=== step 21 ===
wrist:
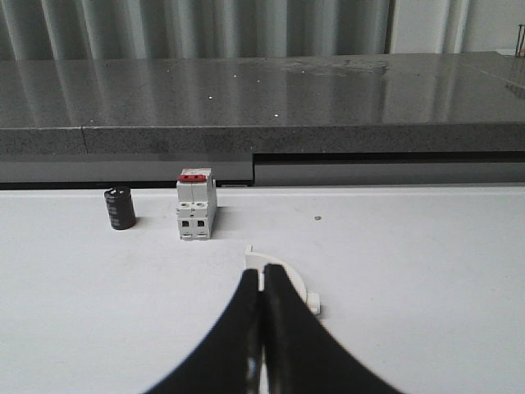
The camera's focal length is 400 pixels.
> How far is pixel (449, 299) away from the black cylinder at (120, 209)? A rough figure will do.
37cm
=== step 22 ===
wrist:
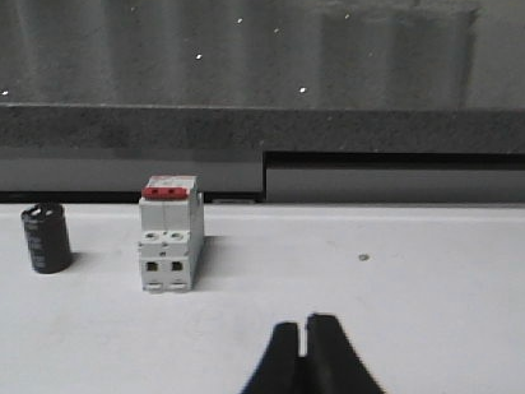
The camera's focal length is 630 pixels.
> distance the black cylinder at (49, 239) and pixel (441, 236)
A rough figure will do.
31cm
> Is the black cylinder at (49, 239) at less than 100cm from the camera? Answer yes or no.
yes
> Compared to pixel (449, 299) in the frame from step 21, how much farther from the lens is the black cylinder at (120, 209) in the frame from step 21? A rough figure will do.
11cm
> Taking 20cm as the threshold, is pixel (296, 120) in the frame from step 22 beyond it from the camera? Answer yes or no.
yes
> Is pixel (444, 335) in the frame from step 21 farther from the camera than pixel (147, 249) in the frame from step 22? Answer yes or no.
no
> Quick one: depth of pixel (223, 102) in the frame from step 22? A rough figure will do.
54cm
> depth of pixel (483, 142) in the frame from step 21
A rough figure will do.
53cm
